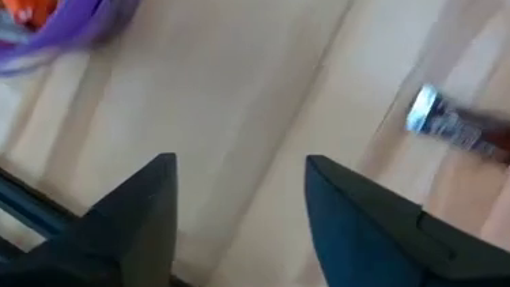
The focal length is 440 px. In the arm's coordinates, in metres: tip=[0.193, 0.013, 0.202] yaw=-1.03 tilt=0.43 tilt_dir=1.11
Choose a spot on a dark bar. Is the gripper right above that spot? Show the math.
Dark bar: pixel (471, 125)
Going straight down, the gripper lands at: (289, 126)
Offset right in the image ≈ 0.116 m
Offset up in the image ≈ 0.003 m
Image right, in the arm's axes = (cos(yaw), sin(yaw)) = (cos(-1.03), sin(-1.03)) = (0.515, -0.857)
Image up, in the arm's axes = (-sin(yaw), cos(yaw)) = (0.857, 0.515)
Move = offset right · image right + offset up · image up = 0.116 · (0.515, -0.857) + 0.003 · (0.857, 0.515) = (0.062, -0.098) m
New position = tip + move = (0.193, 0.013) + (0.062, -0.098) = (0.255, -0.085) m
Distance to move = √(0.062² + (-0.098)²) = 0.116 m
Lined up (within 0.02 m)? 0.116 ≥ 0.02, so no
